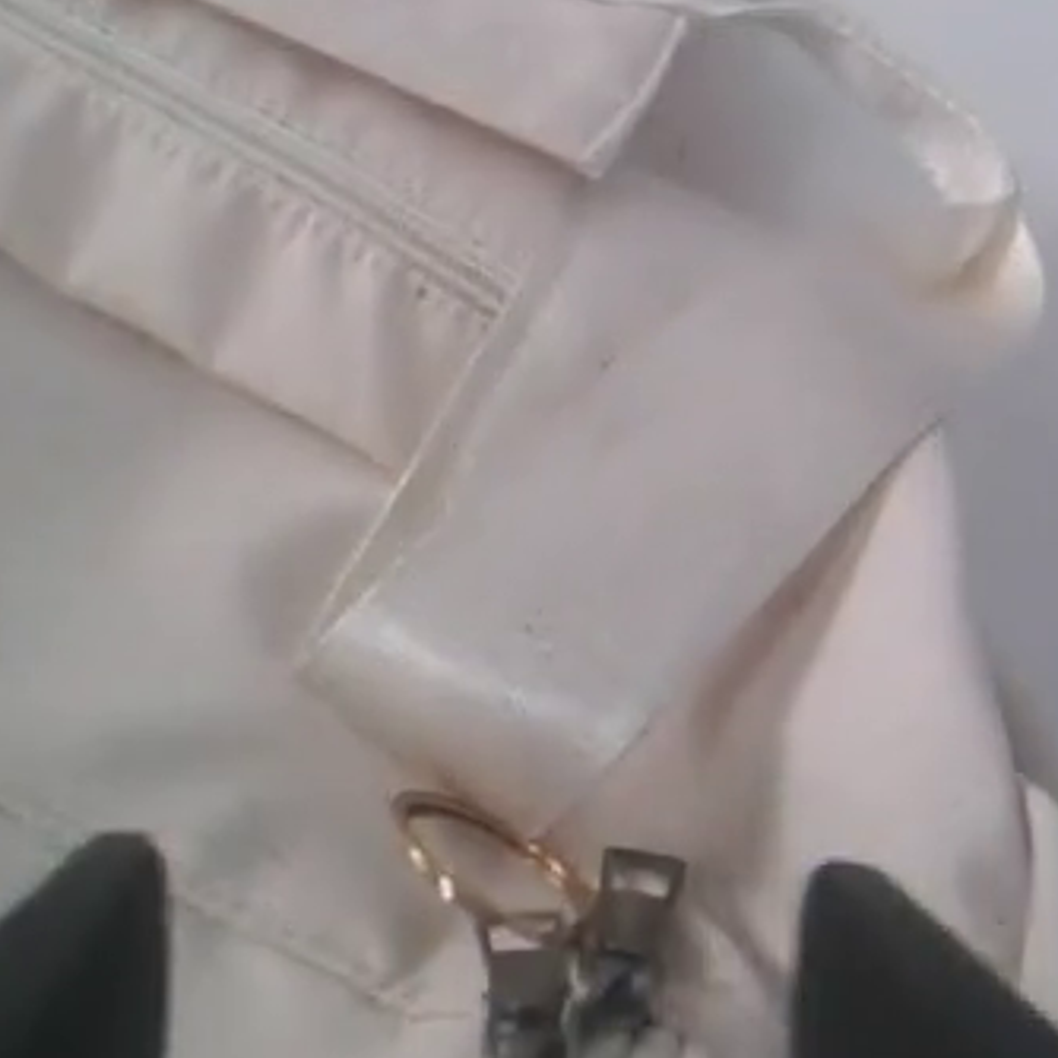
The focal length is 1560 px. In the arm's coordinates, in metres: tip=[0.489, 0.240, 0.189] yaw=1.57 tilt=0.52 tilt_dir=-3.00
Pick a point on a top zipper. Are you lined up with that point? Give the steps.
Top zipper: at (261, 144)
Spot straight below the gripper: (538, 881)
Offset right in the picture ≈ -0.045 m
Offset up in the picture ≈ 0.121 m
Picture right, in the arm's axes = (cos(yaw), sin(yaw)) = (cos(1.57), sin(1.57)) = (0.001, 1.000)
Picture up, in the arm's axes = (-sin(yaw), cos(yaw)) = (-1.000, 0.001)
Move = offset right * picture right + offset up * picture up = -0.045 * (0.001, 1.000) + 0.121 * (-1.000, 0.001) = (-0.121, -0.045) m
Goal = tip + move = (0.489, 0.240) + (-0.121, -0.045) = (0.368, 0.195) m
Distance to move = sqrt((-0.121)^2 + (-0.045)^2) = 0.129 m
Lined up (within 0.02 m)? 0.129 >= 0.02, so no
